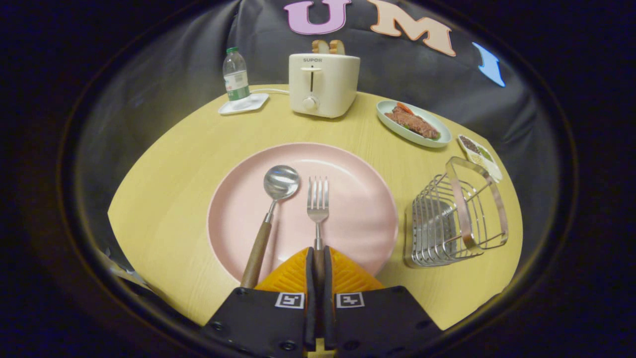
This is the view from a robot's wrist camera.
Of the small white tray at (244, 105) and the pale green oval dish at (412, 124), the one in front from the camera's view is the pale green oval dish.
Of the brown wooden handle at (257, 253) and the round pink plate at (358, 199), the shallower in depth is the brown wooden handle.
Looking at pixel (280, 222) and the cream toaster at (323, 84), the camera sits closer to pixel (280, 222).
From the viewpoint of this photo, pixel (366, 156) is 26.0 centimeters away.
